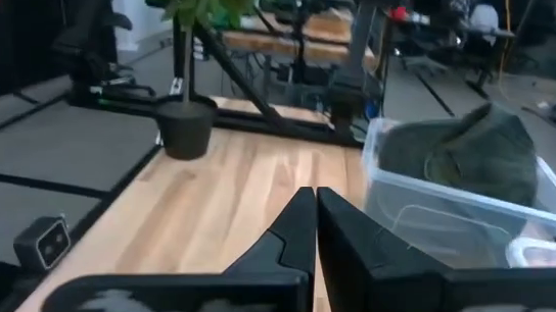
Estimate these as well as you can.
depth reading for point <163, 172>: 60 centimeters
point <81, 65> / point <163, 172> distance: 36 centimeters
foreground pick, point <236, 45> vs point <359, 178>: Point <359, 178>
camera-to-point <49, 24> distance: 302 centimeters
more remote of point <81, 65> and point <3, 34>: Point <3, 34>
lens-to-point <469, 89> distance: 441 centimeters
